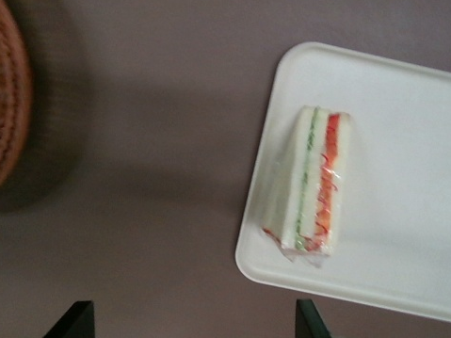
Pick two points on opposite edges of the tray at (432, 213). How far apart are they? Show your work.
Real span ~ 27.1 cm
Edges: (386, 309), (438, 71)
Span in the image = sqrt((438 - 386)**2 + (309 - 71)**2) = 244 px
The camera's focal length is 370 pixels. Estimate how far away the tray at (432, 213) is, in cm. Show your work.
Depth = focal length * real span / span in the image = 370 * 27.1 / 244 = 41.1 cm
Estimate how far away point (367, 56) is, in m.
0.35
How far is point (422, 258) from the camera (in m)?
0.41
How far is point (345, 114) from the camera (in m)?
0.37
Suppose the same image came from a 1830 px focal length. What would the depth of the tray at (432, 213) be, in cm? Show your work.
Depth = focal length * real span / span in the image = 1830 * 27.1 / 244 = 203.2 cm
